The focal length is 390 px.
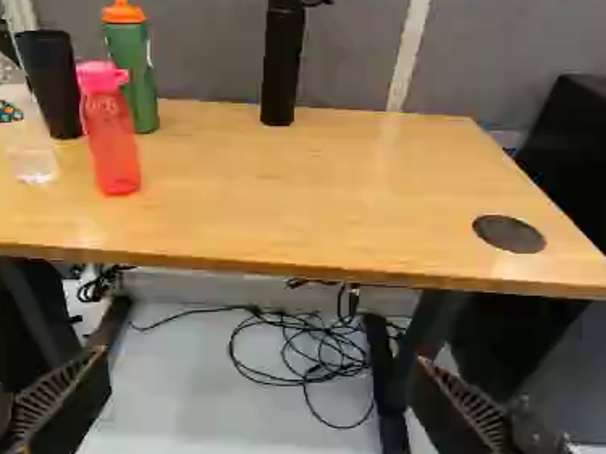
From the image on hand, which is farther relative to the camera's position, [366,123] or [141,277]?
[141,277]

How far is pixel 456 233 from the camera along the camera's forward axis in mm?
575

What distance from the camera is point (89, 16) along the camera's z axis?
0.893 metres

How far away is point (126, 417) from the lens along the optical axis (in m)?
0.881

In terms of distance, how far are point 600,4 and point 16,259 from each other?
132.6cm

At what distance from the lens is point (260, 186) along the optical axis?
0.639m

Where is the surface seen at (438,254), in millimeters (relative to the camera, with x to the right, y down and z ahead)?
(176, 38, 529)

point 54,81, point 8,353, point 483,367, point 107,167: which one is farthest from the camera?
point 483,367

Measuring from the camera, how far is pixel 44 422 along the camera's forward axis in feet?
0.365

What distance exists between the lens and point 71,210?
0.531 metres

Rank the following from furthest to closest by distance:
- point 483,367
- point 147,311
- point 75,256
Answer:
point 147,311 → point 483,367 → point 75,256

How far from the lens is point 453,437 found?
142 millimetres

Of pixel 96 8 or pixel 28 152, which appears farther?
pixel 96 8

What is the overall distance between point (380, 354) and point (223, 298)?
53.4 cm

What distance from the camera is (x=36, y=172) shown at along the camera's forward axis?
1.880 feet

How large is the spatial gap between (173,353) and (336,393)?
48.7 centimetres

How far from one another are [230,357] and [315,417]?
299mm

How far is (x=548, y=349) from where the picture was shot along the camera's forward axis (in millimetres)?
827

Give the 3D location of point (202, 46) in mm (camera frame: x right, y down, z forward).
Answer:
(-238, -419, 936)

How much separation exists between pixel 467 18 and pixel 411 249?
65.5cm

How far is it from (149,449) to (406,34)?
3.701ft

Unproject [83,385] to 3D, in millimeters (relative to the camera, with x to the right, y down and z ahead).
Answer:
(-88, 63, 138)

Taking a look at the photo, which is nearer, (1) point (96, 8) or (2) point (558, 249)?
(2) point (558, 249)
